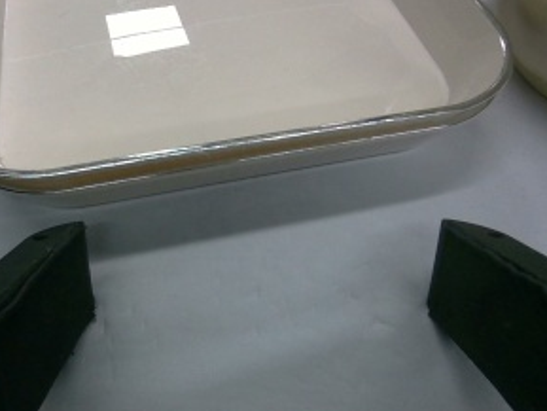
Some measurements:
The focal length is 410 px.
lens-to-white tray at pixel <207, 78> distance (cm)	13.4
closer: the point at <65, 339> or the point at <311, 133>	point at <65, 339>
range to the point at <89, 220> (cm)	10.7
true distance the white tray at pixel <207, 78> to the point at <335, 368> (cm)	9.5
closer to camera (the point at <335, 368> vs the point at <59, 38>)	point at <335, 368>
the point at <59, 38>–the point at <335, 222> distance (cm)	11.2
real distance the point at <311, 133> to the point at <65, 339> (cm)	6.7
